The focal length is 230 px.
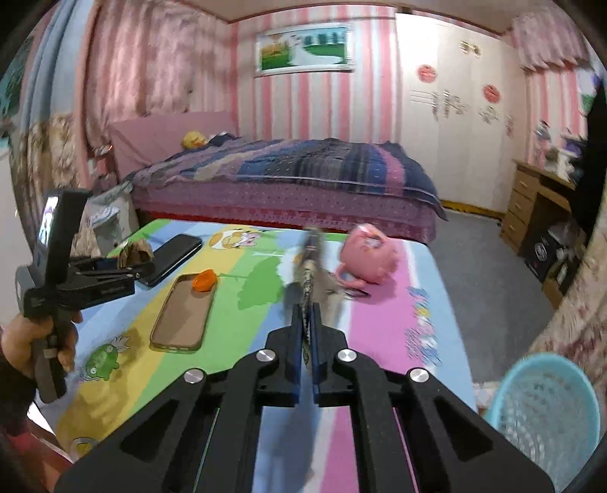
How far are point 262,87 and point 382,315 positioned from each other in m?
3.306

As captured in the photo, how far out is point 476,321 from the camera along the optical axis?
83.4 centimetres

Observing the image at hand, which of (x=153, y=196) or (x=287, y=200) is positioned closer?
(x=287, y=200)

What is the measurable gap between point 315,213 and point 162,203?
1.073 m

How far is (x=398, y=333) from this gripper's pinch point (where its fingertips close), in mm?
183

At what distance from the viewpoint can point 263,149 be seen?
5.624ft

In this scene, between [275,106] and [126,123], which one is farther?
[275,106]

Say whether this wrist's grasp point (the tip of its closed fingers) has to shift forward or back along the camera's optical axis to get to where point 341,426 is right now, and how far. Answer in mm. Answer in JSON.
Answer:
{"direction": "forward", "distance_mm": 37}

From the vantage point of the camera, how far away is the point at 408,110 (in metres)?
1.819

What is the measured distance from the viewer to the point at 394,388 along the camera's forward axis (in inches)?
2.60

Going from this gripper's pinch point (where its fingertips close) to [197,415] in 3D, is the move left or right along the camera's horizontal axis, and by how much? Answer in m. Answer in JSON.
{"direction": "left", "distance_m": 0.033}

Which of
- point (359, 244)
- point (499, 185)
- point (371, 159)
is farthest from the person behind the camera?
point (499, 185)

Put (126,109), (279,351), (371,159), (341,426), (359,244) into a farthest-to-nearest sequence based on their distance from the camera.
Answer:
(126,109), (371,159), (359,244), (341,426), (279,351)

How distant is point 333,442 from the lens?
0.497 ft

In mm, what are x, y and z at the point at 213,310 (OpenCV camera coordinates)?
(-126, 85, 299)

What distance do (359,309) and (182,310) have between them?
0.246 m

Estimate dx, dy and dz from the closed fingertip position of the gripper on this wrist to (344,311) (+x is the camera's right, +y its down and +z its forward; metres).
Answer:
(0.051, 0.045, 0.168)

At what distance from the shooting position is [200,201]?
128.6cm

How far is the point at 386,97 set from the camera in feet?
7.490

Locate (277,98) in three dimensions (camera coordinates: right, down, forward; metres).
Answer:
(-0.356, -1.990, 2.627)

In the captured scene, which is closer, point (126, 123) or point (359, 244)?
point (359, 244)

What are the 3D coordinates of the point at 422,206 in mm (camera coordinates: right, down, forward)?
(525, -190, 939)

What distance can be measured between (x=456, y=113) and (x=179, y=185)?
2.510 meters

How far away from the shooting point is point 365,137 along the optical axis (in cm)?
261.3

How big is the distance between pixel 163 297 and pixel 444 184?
2.516 m

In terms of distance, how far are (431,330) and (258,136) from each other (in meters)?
3.284

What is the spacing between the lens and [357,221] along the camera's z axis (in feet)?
3.537
